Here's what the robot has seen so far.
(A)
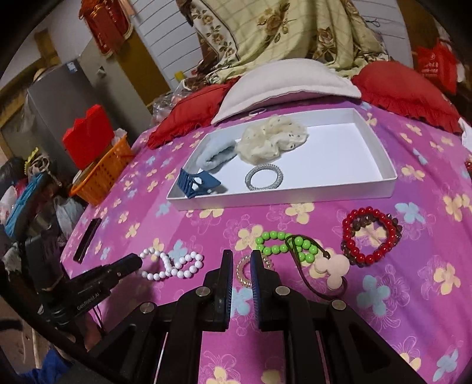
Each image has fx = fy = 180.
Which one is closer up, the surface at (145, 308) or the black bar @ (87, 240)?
surface at (145, 308)

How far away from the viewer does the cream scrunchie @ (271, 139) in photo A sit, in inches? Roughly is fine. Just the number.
11

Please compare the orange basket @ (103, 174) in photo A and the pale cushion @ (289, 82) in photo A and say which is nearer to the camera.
pale cushion

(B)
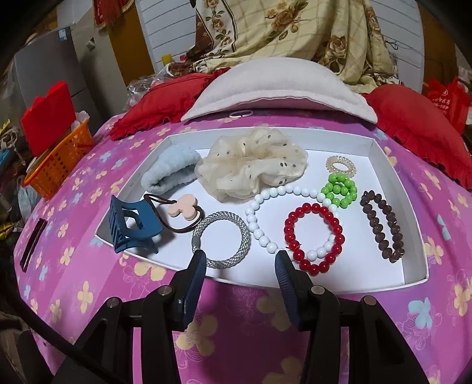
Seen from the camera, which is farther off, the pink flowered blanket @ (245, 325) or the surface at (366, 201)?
surface at (366, 201)

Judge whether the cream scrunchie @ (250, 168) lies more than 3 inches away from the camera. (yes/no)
Yes.

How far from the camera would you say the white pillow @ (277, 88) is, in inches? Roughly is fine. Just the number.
12

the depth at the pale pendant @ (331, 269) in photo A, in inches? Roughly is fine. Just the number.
6

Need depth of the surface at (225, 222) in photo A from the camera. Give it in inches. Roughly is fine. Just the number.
10

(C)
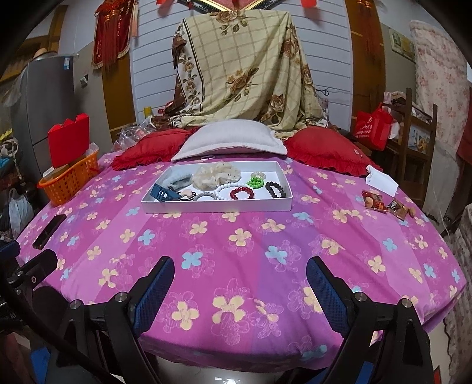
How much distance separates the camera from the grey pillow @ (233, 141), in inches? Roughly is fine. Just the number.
24

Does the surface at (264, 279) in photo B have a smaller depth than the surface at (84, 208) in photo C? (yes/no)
Yes.

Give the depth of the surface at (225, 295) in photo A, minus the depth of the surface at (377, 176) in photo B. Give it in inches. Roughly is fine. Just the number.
-4

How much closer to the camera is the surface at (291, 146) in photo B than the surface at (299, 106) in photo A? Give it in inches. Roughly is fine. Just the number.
8

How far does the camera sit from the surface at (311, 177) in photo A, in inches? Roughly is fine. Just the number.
9

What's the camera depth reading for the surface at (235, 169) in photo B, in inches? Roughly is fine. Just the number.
7

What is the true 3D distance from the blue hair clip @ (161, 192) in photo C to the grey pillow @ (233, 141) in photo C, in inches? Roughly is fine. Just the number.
14

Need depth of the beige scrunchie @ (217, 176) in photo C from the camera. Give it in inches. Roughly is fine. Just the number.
18

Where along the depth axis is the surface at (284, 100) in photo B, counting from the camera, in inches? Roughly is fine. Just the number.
12

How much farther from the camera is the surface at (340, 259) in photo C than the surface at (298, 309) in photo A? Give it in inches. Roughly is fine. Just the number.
8

